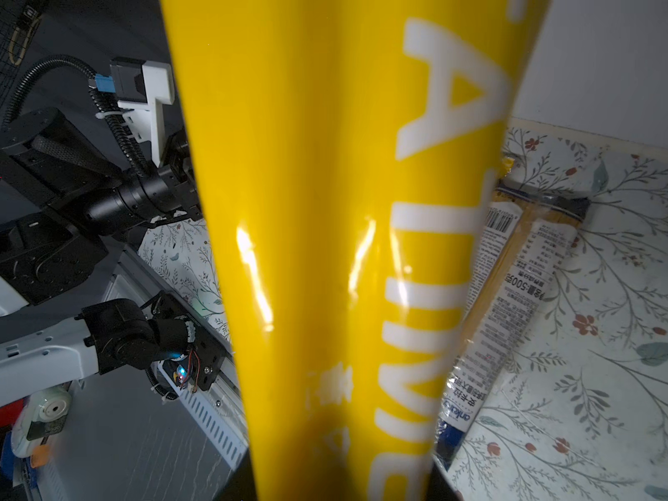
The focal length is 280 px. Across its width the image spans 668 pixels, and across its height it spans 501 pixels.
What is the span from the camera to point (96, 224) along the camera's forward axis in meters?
0.31

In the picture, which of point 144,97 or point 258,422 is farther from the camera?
point 144,97

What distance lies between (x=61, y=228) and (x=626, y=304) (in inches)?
21.60

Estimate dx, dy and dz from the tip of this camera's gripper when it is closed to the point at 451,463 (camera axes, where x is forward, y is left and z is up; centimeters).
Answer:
(19.5, -12.1, -15.6)

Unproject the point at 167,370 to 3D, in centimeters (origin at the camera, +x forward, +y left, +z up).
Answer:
(51.7, 30.0, -20.3)

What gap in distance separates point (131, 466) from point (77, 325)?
30.9 centimetres

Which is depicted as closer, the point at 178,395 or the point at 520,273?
the point at 520,273

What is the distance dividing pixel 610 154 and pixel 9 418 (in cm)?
126.3

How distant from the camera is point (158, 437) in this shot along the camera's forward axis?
49.9cm

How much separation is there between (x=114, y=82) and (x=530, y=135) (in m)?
0.42

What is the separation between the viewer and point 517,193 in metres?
0.28

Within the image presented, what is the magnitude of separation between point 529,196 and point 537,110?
74 mm

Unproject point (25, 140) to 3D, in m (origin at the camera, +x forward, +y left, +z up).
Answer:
(0.239, 0.260, 0.087)

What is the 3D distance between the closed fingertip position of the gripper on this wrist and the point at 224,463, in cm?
44.0

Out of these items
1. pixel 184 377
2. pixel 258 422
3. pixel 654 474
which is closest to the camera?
pixel 258 422

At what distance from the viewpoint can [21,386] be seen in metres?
0.33

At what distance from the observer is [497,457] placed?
0.897ft

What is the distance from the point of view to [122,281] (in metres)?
0.65

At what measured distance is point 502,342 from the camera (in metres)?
0.27

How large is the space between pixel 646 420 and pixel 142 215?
516mm

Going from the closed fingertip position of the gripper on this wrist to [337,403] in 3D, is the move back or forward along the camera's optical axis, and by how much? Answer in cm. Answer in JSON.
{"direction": "back", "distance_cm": 3.2}

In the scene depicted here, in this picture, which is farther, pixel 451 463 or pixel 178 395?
pixel 178 395

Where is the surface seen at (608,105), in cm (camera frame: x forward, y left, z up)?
(22.5, -22.7, 11.2)

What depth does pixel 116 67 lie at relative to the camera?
0.830ft

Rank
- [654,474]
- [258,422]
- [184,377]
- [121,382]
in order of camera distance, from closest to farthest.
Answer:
[258,422] → [654,474] → [184,377] → [121,382]

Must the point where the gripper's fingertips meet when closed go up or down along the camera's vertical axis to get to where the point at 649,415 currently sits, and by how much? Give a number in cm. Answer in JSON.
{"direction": "down", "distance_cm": 8.0}

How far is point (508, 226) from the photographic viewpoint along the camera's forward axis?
278 millimetres
